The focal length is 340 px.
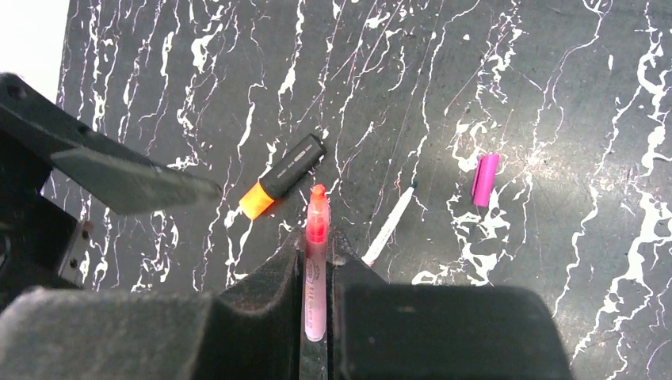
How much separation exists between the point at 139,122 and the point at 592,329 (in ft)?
1.682

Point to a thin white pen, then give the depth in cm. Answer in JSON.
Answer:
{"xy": [390, 223], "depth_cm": 30.2}

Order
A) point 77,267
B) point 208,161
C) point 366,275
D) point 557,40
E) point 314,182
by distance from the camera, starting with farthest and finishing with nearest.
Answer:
point 208,161 → point 314,182 → point 557,40 → point 77,267 → point 366,275

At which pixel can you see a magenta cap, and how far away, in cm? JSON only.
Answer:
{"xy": [485, 180], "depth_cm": 26.9}

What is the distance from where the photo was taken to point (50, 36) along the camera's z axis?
1.614ft

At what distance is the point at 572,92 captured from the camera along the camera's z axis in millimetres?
253

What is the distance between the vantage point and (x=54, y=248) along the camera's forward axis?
194mm

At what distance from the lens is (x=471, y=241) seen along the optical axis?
28.5 cm

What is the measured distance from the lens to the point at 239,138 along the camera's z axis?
1.221 feet

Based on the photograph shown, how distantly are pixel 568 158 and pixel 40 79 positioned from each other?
67.8 centimetres

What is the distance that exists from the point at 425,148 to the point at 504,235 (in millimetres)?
95

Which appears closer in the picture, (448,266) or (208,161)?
(448,266)

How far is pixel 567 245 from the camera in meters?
0.258

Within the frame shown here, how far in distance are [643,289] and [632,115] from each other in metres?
0.123

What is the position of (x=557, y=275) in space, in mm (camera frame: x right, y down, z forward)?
(170, 63, 261)

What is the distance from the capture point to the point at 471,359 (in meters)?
0.029

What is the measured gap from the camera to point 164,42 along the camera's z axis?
0.410 metres

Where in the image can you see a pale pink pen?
(315, 273)

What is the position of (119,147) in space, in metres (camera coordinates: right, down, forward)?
(-0.124, -0.026, 0.195)

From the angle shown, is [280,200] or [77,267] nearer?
[77,267]
